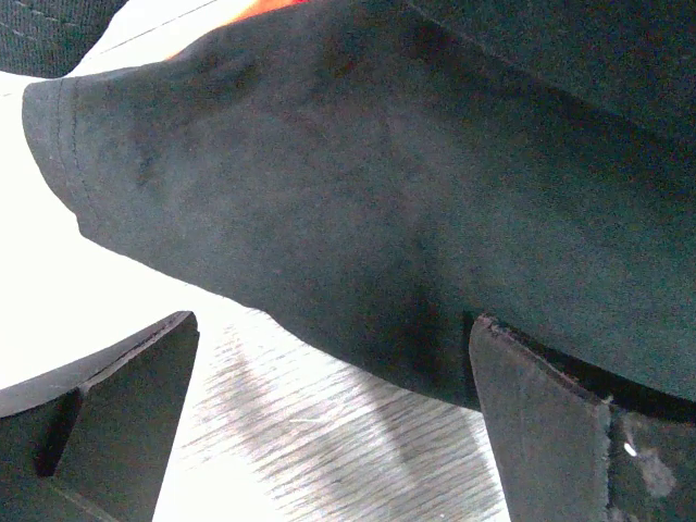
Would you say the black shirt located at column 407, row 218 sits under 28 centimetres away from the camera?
yes
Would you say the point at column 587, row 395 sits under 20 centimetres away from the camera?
yes
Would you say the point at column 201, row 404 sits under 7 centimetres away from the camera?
no
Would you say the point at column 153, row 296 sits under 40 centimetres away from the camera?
yes
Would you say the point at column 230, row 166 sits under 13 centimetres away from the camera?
no
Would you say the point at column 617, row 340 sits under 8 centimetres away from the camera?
no
